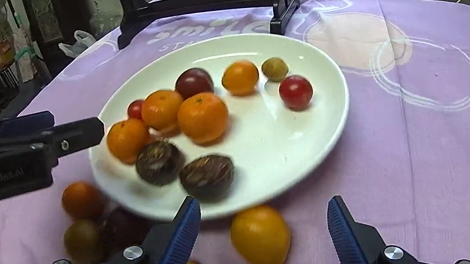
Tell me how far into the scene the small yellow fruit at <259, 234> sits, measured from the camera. 6 inches.
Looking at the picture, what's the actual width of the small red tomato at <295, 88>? 1 inch.
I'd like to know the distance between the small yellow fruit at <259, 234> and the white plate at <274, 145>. 4 inches.
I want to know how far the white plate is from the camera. 9 inches.
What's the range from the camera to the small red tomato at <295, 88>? 9 inches.
